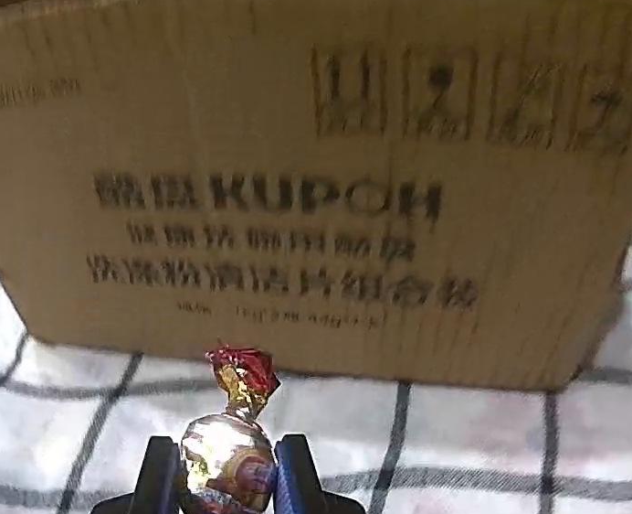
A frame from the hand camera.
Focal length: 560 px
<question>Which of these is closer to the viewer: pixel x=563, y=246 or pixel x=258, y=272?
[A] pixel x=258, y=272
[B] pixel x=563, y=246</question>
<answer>B</answer>
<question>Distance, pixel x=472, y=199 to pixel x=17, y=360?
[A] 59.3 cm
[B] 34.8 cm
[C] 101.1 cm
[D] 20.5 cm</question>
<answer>D</answer>
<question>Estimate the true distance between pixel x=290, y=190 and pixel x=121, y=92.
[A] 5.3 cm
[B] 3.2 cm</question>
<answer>A</answer>
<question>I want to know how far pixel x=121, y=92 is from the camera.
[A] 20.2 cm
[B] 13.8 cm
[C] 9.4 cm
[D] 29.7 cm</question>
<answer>B</answer>
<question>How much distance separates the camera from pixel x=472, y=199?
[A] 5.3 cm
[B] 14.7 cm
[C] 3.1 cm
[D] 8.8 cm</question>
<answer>B</answer>
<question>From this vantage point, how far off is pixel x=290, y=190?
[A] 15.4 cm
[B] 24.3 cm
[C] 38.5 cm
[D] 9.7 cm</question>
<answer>A</answer>
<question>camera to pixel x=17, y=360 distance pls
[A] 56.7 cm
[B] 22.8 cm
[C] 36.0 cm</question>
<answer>B</answer>
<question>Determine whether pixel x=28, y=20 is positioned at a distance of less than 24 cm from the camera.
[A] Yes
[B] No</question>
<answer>A</answer>
